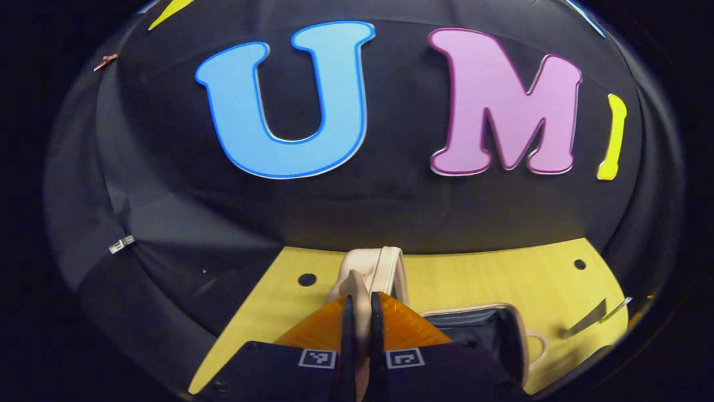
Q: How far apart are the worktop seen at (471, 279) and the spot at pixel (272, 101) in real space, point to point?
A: approx. 26.0 inches
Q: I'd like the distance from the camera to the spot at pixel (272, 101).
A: approx. 12.2 inches
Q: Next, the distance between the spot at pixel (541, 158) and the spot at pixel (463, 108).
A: approx. 8.8 inches
